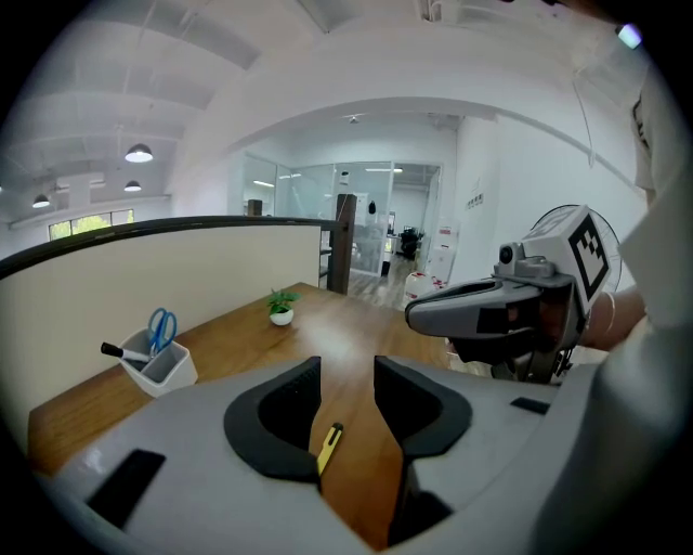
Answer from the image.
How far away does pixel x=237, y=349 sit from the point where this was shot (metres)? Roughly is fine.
Pixel x=237, y=349 lies at roughly 0.31 metres from the camera.
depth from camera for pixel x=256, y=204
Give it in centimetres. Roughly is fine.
The distance from the camera to pixel x=256, y=204 is 189 centimetres.
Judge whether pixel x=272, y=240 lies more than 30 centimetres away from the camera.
yes
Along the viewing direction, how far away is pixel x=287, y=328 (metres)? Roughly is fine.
Pixel x=287, y=328 is at a depth of 0.41 metres.
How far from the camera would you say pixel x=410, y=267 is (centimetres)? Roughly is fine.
In camera coordinates, pixel x=410, y=267 has a depth of 436 centimetres.
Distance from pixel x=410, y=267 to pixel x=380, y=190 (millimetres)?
The distance of pixel x=380, y=190 from pixel x=410, y=267 is about 2283 millimetres.
